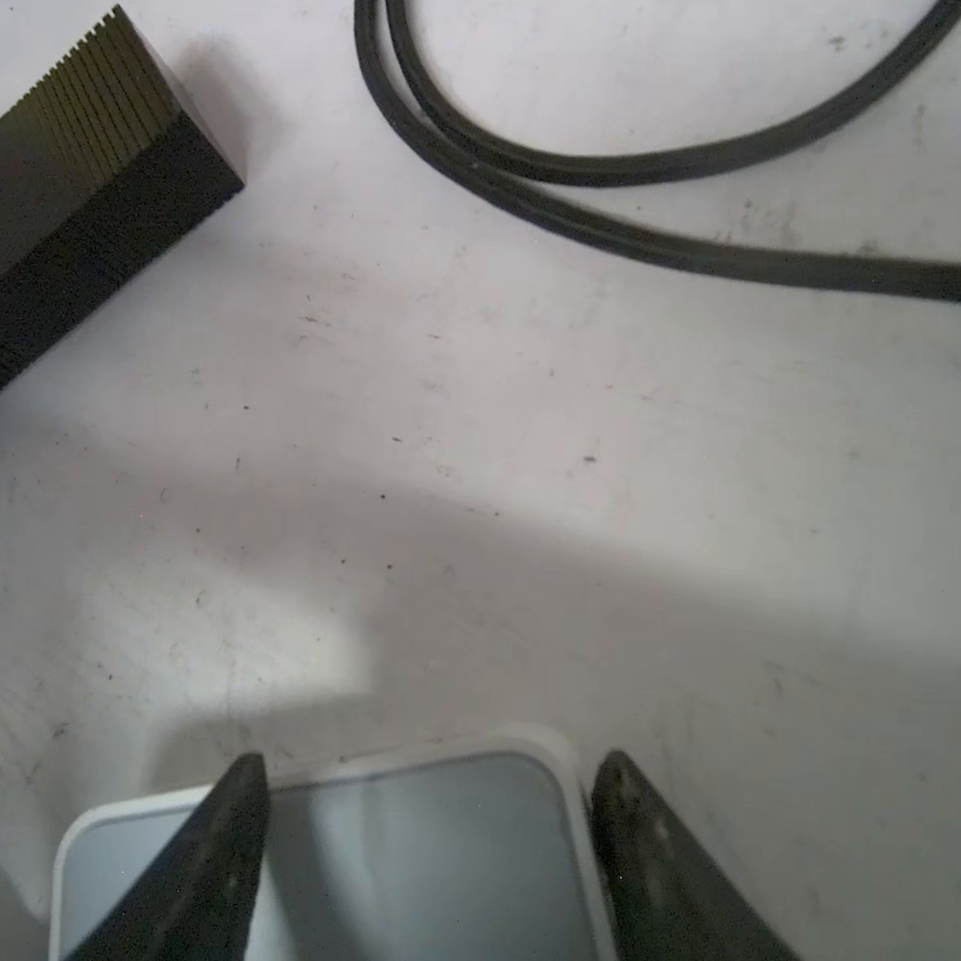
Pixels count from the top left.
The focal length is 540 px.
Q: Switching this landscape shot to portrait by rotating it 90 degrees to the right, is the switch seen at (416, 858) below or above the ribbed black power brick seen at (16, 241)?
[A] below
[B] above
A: [A]
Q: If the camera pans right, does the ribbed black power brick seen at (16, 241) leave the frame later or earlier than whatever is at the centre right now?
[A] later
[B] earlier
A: [B]
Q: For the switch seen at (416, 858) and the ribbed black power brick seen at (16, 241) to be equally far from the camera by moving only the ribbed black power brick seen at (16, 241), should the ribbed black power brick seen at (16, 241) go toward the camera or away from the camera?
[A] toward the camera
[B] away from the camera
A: [A]
